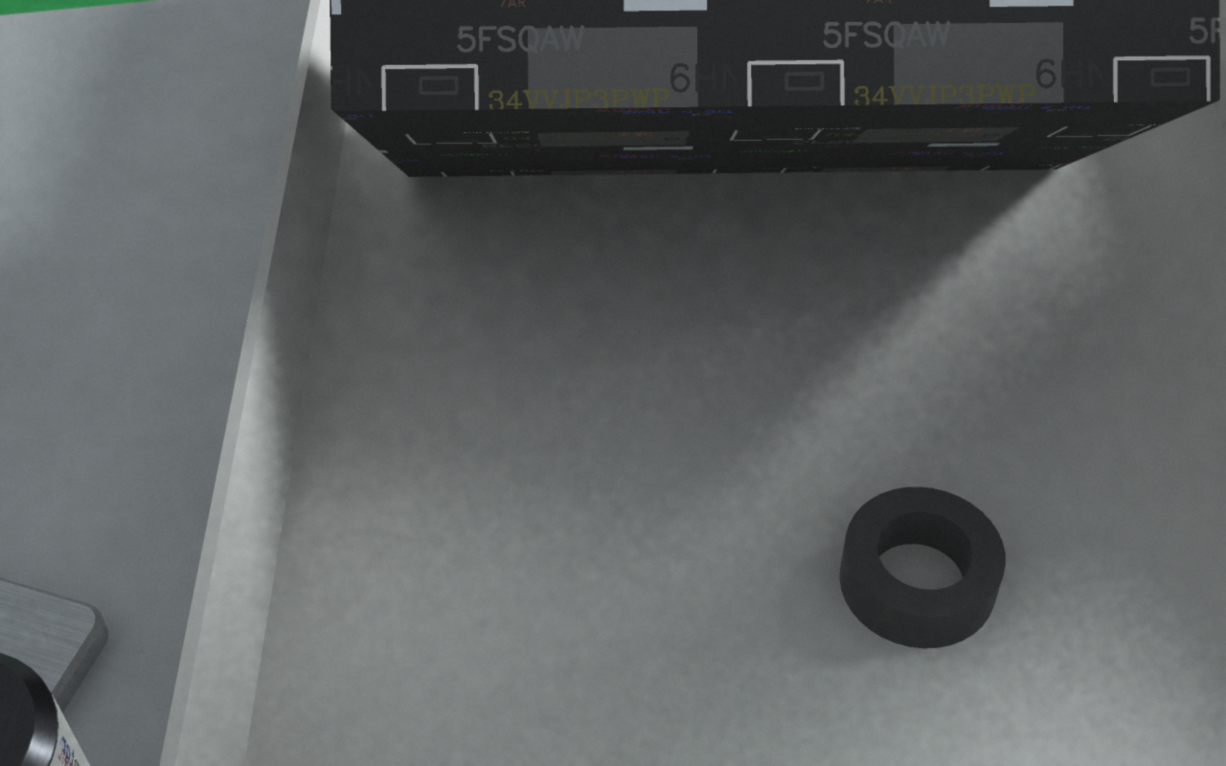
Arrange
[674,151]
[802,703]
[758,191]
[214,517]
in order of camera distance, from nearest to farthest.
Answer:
[214,517], [802,703], [674,151], [758,191]

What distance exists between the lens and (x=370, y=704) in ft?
1.721

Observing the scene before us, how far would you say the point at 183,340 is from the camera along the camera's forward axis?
2.090 feet

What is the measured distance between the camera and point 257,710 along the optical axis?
52.3cm

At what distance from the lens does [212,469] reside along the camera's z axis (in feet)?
1.948

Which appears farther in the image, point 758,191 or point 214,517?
point 758,191

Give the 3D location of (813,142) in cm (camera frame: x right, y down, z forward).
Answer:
(7.5, -9.0, 59.7)

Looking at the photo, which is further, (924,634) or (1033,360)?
(1033,360)

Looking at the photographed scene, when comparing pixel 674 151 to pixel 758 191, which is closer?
pixel 674 151

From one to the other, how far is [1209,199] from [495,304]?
30.7cm

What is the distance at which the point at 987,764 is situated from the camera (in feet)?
1.668

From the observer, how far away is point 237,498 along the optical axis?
0.505 meters

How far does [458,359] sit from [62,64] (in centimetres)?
27.7

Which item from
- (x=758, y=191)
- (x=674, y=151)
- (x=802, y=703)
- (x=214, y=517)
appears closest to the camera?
(x=214, y=517)

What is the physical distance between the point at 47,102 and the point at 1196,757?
0.559 meters

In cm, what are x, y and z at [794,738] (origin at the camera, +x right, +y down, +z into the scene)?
(5.8, 11.5, 51.5)

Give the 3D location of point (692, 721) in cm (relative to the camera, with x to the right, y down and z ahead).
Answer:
(2.6, 11.0, 52.0)

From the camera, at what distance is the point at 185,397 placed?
617 mm

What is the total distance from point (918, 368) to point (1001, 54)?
0.489ft

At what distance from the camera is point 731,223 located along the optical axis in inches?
26.56

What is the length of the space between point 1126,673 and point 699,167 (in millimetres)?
270

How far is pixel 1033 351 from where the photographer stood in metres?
0.625

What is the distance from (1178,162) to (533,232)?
283 millimetres
